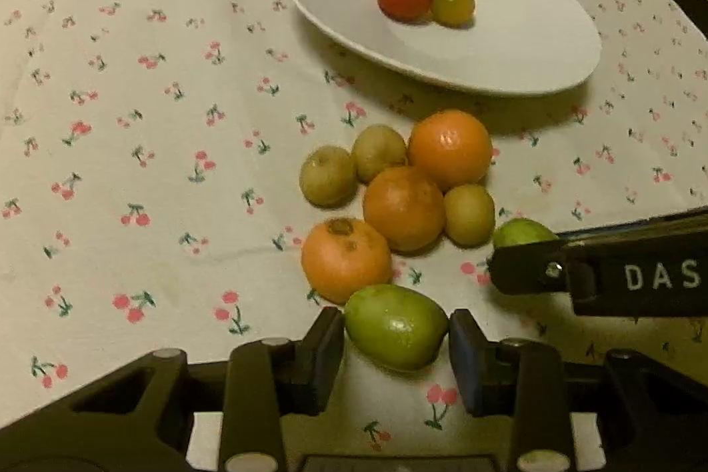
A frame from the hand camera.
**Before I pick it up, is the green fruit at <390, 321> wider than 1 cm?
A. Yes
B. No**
A. Yes

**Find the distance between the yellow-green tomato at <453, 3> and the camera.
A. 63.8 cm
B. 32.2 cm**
B. 32.2 cm

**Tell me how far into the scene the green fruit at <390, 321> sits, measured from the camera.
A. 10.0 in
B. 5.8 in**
B. 5.8 in

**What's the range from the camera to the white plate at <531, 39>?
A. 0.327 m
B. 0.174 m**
A. 0.327 m

